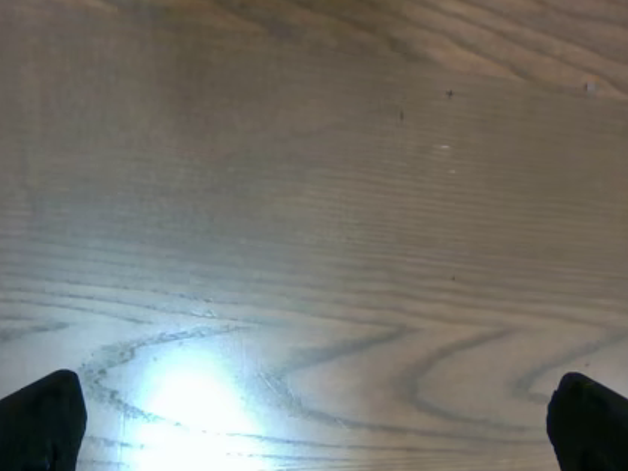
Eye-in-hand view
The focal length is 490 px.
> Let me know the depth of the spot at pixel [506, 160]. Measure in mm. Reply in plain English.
The estimated depth of the spot at pixel [506, 160] from the camera is 345 mm.
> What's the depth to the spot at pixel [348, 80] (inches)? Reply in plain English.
From the lens, the spot at pixel [348, 80] is about 12.2 in away.
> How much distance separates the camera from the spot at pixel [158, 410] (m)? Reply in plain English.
From the viewpoint of this photo, the spot at pixel [158, 410] is 0.307 m away.
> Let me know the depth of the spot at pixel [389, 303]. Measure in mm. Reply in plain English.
Along the camera's viewing axis, the spot at pixel [389, 303] is 336 mm out.
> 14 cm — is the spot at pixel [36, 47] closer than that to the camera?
No.
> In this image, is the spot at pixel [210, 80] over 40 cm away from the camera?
No.
